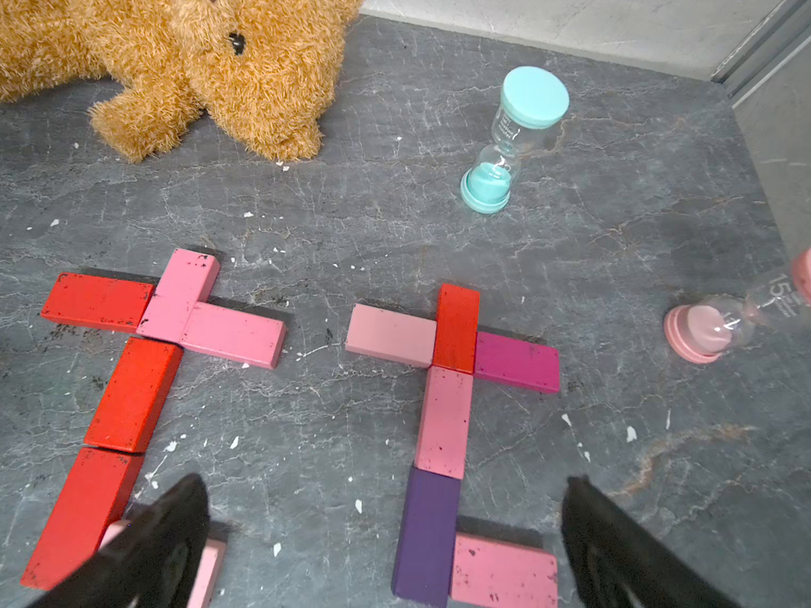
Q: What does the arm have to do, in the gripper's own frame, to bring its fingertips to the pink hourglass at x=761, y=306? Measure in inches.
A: 9.1 right, then 0.9 down, then 5.3 forward
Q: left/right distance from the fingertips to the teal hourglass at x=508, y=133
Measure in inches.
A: 3.1 right
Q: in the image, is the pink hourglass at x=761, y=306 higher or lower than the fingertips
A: higher
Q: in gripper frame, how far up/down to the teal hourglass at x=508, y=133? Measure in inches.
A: 2.6 up
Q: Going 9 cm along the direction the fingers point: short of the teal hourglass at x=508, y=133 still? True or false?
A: true
